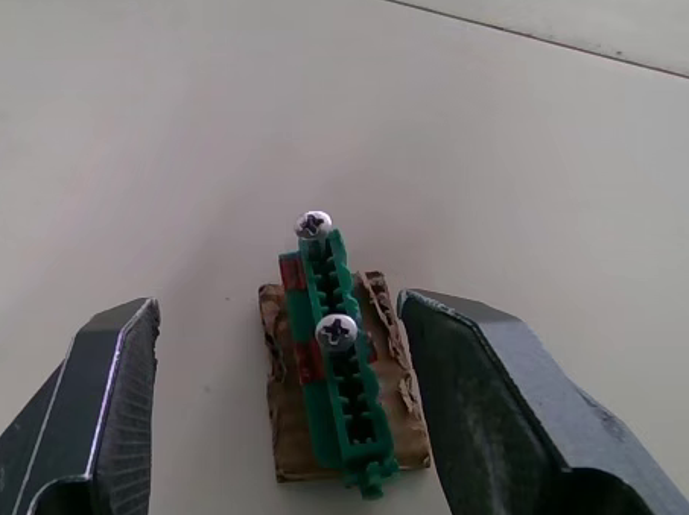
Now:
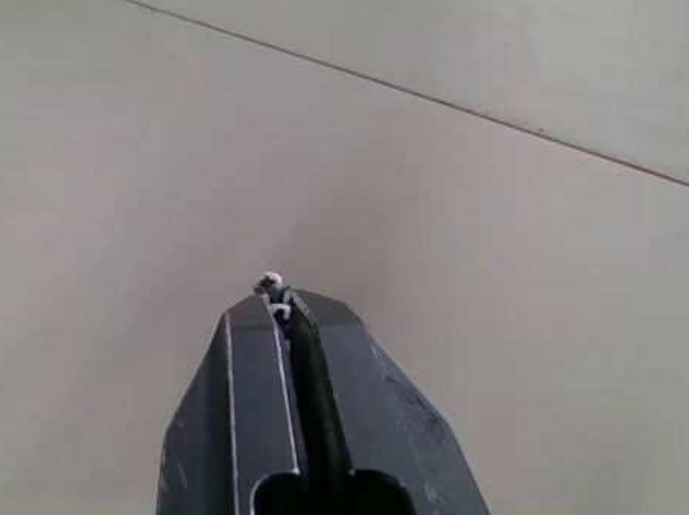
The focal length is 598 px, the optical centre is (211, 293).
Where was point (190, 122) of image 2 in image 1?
[202, 60]
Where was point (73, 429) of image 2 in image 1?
hidden
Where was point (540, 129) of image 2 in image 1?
[617, 53]
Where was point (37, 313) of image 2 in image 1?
[26, 279]
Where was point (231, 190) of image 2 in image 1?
[252, 133]
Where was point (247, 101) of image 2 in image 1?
[266, 34]
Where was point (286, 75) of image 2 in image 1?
[311, 5]
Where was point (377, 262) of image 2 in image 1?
[431, 208]
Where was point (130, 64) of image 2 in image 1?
[131, 1]
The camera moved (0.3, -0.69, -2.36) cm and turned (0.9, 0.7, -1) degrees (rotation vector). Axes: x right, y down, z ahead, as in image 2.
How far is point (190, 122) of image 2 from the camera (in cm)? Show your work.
Match in image 1: (202, 60)
Lens distortion: small
Corrected for the turn = (202, 60) rotated by (-0.9, -0.7, 1) degrees = (199, 71)
Shift in y = 71 - 122 = -51 px
Pixels from centre = 71 - 293 = -222 px
Depth = (focal length * move down - pixels from centre * move ahead) / shift = (598 * (-0.69) - (-222) * (-2.36)) / (-51) = (-412.62 - 523.92) / (-51) = -936.54 / (-51) = 18.4 cm
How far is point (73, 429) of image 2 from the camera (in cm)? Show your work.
Match in image 1: hidden, so can't triangulate
Estimated depth ≈ 13.3 cm
